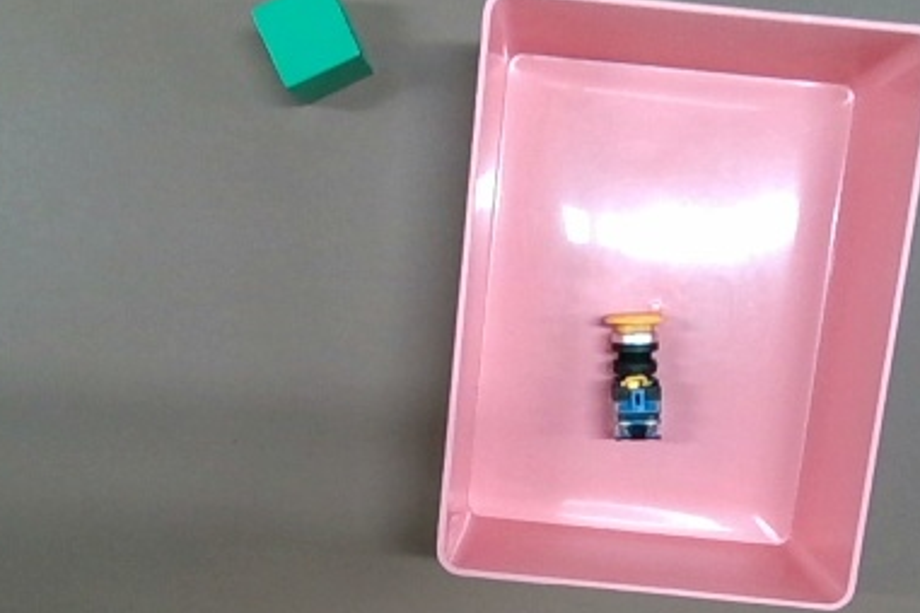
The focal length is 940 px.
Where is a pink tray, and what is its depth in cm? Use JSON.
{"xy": [701, 162], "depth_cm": 59.1}
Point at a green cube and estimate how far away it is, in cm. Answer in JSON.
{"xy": [307, 34], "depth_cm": 53.8}
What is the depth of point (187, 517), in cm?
64.2
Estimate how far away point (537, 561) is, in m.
0.565
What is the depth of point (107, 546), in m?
0.648
